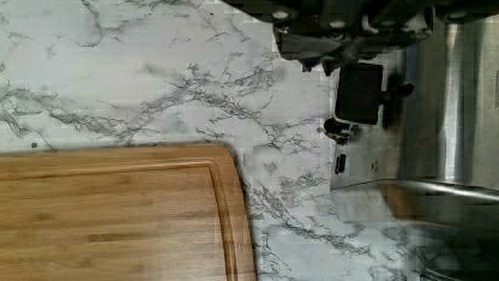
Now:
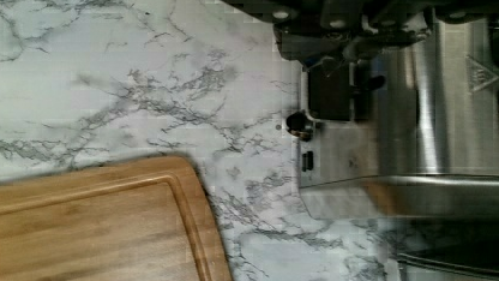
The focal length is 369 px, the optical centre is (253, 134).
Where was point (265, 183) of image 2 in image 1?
[300, 181]
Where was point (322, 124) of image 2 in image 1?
[355, 128]
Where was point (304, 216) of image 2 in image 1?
[333, 219]
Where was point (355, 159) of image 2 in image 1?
[376, 162]
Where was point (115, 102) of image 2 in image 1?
[173, 91]
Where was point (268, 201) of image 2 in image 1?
[300, 199]
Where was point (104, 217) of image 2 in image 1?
[150, 191]
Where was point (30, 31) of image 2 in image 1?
[110, 23]
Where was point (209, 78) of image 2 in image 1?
[259, 77]
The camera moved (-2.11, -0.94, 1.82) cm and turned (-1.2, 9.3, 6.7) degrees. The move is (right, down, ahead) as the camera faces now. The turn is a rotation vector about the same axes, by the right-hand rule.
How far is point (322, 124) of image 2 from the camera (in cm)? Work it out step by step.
Match in image 1: (355, 128)
Lens distortion: small
Corrected for the turn = (355, 128) rotated by (1.2, -9.3, -6.7) degrees = (291, 112)
Parallax in x = 291 - 322 = -31 px
Pixels from centre = 291 - 253 = 38 px
Depth = (focal length · move right - pixels from centre · move ahead) / parallax = (369 · (-2.11) - 38 · 1.82) / (-31) = (-778.59 - 69.16) / (-31) = -847.75 / (-31) = 27.3 cm
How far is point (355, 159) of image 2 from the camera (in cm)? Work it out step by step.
Match in image 1: (376, 162)
Lens distortion: small
Corrected for the turn = (376, 162) rotated by (1.2, -9.3, -6.7) degrees = (314, 143)
Parallax in x = 314 - 355 = -41 px
Pixels from centre = 314 - 253 = 61 px
Depth = (focal length · move right - pixels from centre · move ahead) / parallax = (369 · (-2.11) - 61 · 1.82) / (-41) = (-778.59 - 111.02) / (-41) = -889.61 / (-41) = 21.7 cm
